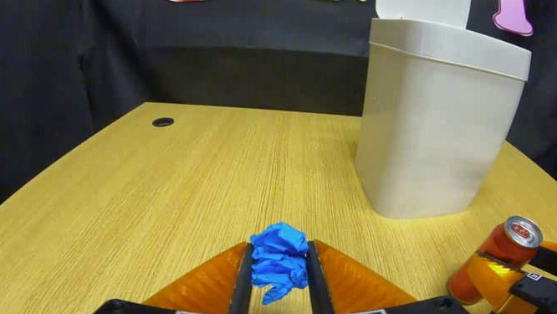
Depth comparison between point (459,255) and point (87,20): which is farther?
Answer: point (87,20)
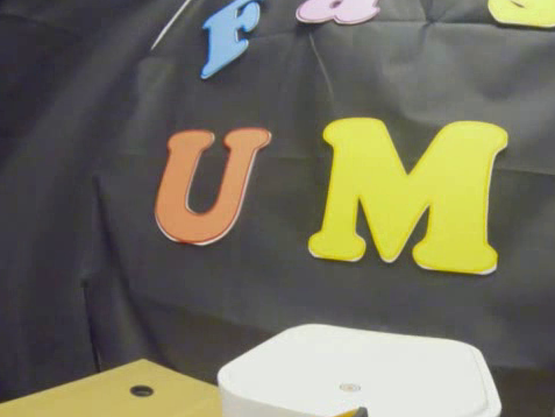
Depth comparison between point (412,263) and point (236,332): which is farther?
Answer: point (236,332)
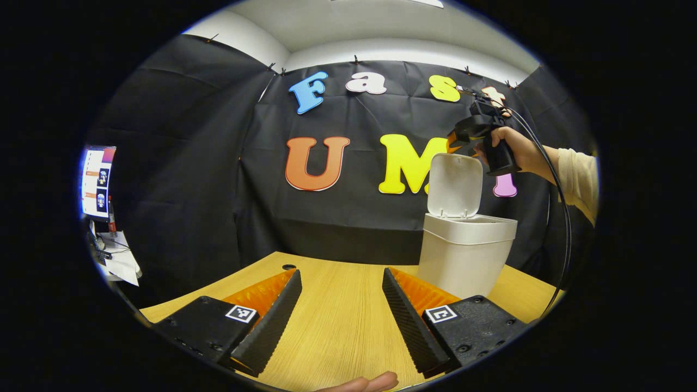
Depth comparison between the wooden desktop at (337,327) and point (283,212): which is farther?
Answer: point (283,212)
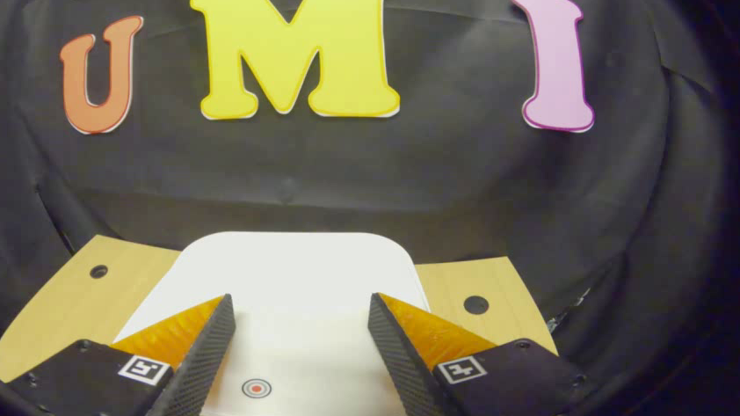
Depth comparison between point (190,252) and point (502,5): which is farther?
Answer: point (502,5)
